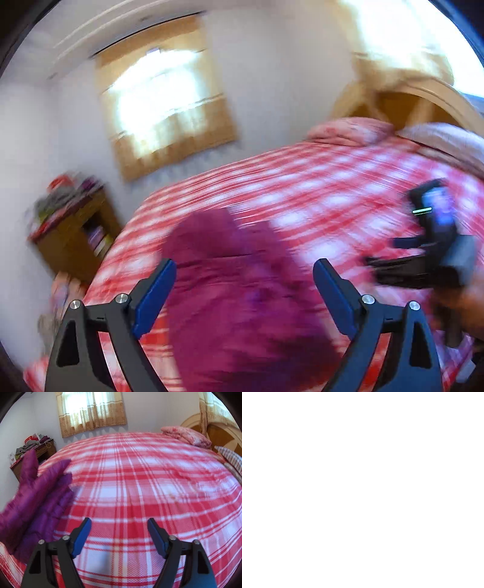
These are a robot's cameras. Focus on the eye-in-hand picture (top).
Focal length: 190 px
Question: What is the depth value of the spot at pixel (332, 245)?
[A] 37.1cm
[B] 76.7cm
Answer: [A]

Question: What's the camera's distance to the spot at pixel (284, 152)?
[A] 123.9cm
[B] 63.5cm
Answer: [A]

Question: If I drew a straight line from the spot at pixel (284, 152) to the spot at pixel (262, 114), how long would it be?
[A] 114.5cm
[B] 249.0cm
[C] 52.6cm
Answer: [A]

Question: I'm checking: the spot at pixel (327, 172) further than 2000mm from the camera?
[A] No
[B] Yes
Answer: [A]

